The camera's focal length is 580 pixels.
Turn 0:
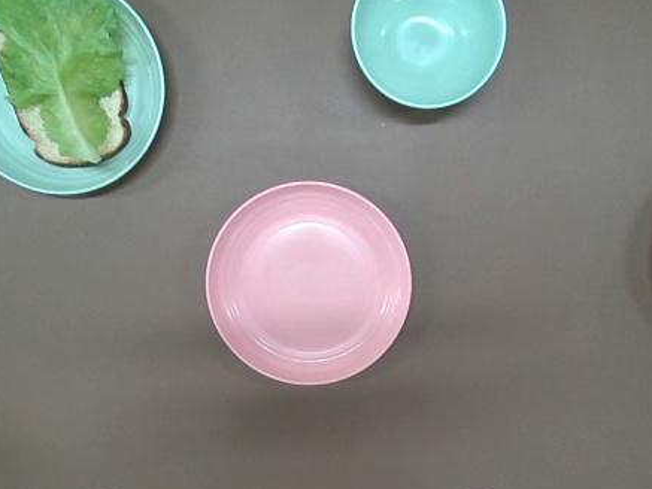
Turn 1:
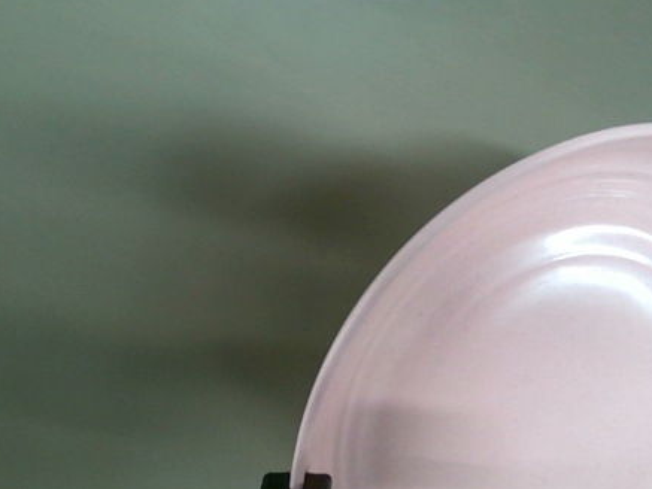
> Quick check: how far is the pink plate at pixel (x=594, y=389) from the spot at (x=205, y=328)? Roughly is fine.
20 cm
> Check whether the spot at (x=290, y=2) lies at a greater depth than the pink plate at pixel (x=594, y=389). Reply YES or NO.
YES
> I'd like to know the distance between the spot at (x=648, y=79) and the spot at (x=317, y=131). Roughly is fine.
17 cm
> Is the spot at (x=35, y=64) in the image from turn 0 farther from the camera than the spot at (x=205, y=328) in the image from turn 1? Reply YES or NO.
YES
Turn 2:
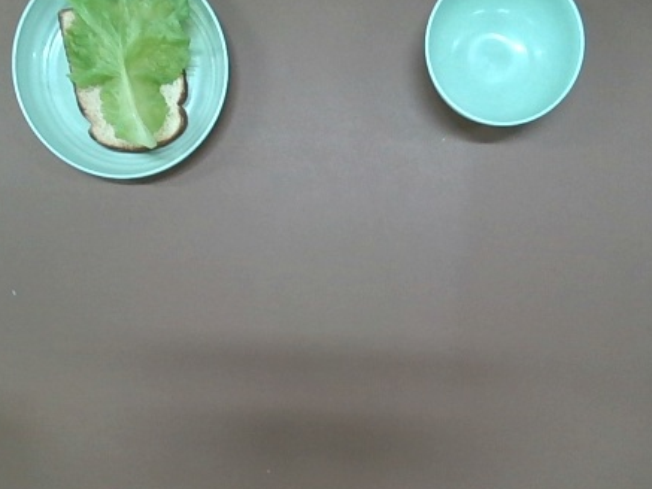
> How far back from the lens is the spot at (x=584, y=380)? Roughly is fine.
55 cm
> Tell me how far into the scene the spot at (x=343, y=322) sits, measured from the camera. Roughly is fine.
56 cm
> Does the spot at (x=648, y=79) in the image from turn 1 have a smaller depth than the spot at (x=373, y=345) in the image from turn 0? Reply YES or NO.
YES
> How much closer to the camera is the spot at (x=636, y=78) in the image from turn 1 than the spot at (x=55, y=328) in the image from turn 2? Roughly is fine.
28 cm
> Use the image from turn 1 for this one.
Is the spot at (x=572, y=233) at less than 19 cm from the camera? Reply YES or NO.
YES
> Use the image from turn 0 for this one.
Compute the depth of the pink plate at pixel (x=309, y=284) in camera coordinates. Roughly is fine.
58 cm
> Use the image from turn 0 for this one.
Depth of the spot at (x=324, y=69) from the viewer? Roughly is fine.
57 cm
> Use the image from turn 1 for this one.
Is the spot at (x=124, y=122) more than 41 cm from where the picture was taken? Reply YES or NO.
NO
